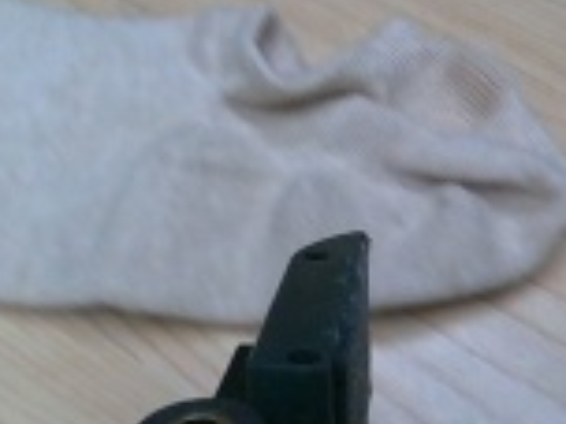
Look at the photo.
Please tell me whether the surface at [549, 146] or the surface at [467, 351] is farther from the camera. surface at [549, 146]
please estimate depth for the surface at [91, 236]
Report lengths in cm. A rough figure will do. Just the number. 17
Please report the distance between the lens and the surface at [16, 13]. Report lengths in cm. A rough figure will do. Just the number. 21
Let me check the distance from the surface at [16, 13] to the surface at [121, 124]. Report lengths in cm. A rough figure will do. Just the number. 5
What distance is there between the surface at [467, 351] and the surface at [512, 31]? Report lengths in cm. A rough figure will do. Just the number. 9
What depth does the camera see the surface at [512, 31] at? Report lengths in cm. A rough figure will do. Just the number. 19
The surface at [124, 13] from the surface at [549, 146], distance? Report lengths in cm. A rough figure will do. Just the number. 11
